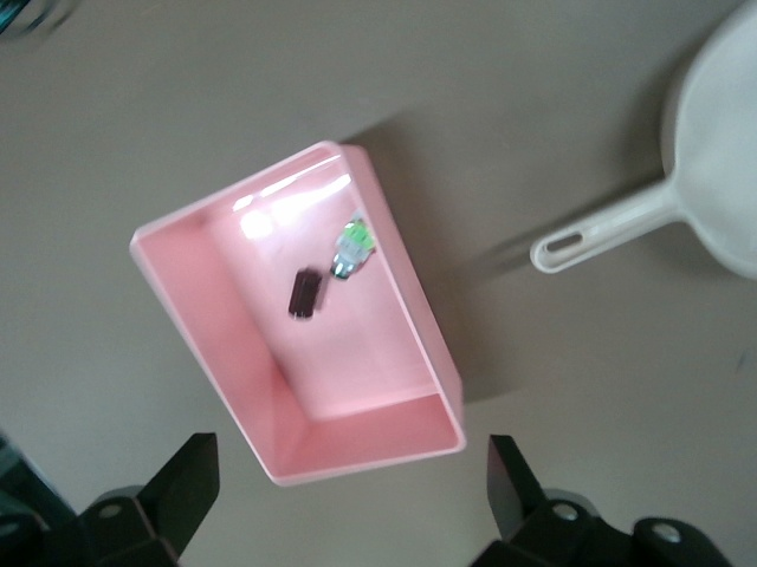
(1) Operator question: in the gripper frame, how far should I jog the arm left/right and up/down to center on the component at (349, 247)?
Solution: 2.4 cm to the left and 7.7 cm up
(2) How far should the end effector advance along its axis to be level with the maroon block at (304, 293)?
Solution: Around 35.9 cm
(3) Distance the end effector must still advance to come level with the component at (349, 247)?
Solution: Around 32.1 cm
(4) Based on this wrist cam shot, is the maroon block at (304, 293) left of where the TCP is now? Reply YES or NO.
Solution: YES
